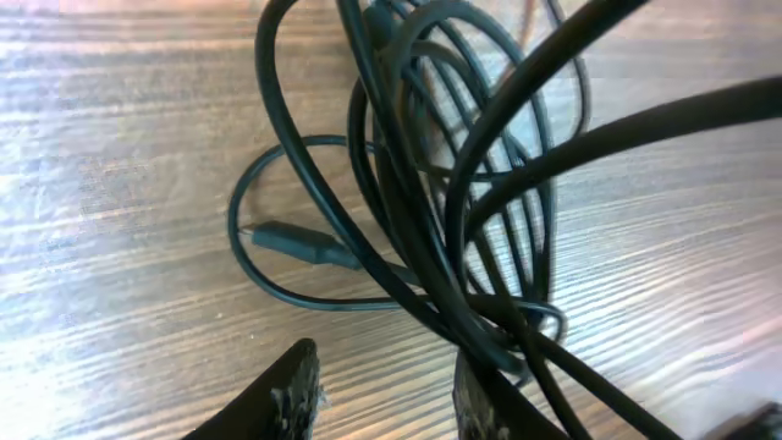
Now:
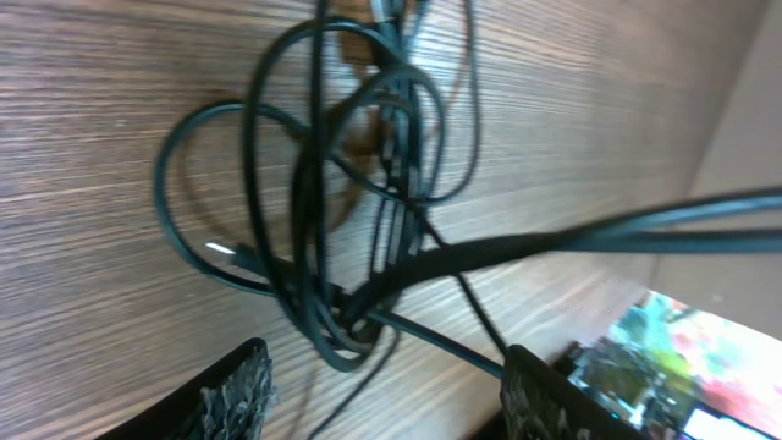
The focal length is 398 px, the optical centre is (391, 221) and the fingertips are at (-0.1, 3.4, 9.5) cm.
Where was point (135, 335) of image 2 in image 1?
[171, 351]
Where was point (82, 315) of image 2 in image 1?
[121, 330]
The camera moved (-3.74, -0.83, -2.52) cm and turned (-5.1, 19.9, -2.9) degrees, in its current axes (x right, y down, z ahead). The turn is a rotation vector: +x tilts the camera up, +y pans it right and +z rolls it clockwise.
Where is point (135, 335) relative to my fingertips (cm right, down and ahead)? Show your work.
Same point in image 1: (171, 351)
Lens distortion: small
Without the rotation = (171, 351) rotated by (5.1, -19.9, 2.9) degrees = (-61, 329)
Shift in x = -61 − 135 = -196 px
Pixels from centre = -61 − 391 = -452 px
Depth = (focal length × move right − pixels from centre × move ahead) ÷ shift = (398 × (-3.74) − (-452) × (-2.52)) ÷ (-196) = (-1488.52 − 1139.04) ÷ (-196) = -2627.56 ÷ (-196) = 13.4 cm
Right of the camera ≈ -8.8 cm
Down from the camera ≈ 3.9 cm
Offset = (right, down, depth) − fingertips = (-8.8, 3.9, 13.4) − (-0.1, 3.4, 9.5) = (-8.7, 0.5, 3.9) cm
Would the fingertips close on that exact spot? no
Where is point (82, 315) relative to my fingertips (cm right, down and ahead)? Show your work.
Same point in image 1: (121, 330)
Lens distortion: small
Without the rotation = (121, 330) rotated by (5.1, -19.9, 2.9) degrees = (-153, 305)
Shift in x = -153 − 82 = -235 px
Pixels from centre = -153 − 391 = -544 px
Depth = (focal length × move right − pixels from centre × move ahead) ÷ shift = (398 × (-3.74) − (-544) × (-2.52)) ÷ (-235) = (-1488.52 − 1370.88) ÷ (-235) = -2859.4 ÷ (-235) = 12.2 cm
Right of the camera = (x − centre x) × depth ÷ focal length = (82 − 391) × 12.2 ÷ 398 = -9.5 cm
Down from the camera = (y − centre y) × depth ÷ focal length = (315 − 221) × 12.2 ÷ 398 = 2.9 cm
Offset = (right, down, depth) − fingertips = (-9.5, 2.9, 12.2) − (-0.1, 3.4, 9.5) = (-9.4, -0.5, 2.7) cm
Would the fingertips close on that exact spot? no
